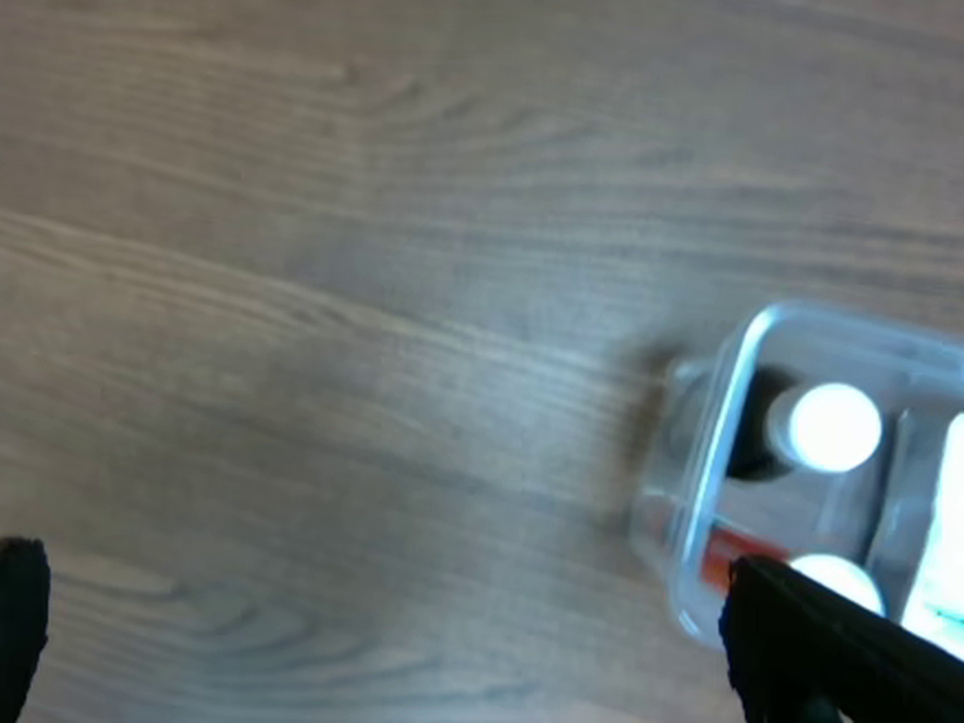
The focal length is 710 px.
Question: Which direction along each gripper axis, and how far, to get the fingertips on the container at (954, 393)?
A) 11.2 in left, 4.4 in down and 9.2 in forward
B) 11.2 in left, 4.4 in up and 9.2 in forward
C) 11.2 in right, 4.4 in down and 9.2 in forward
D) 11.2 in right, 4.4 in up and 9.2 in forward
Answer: C

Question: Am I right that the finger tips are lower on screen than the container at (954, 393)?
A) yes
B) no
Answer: A

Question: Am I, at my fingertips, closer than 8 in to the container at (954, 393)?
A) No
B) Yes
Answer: A

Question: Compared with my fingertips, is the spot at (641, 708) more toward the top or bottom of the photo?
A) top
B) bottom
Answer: B

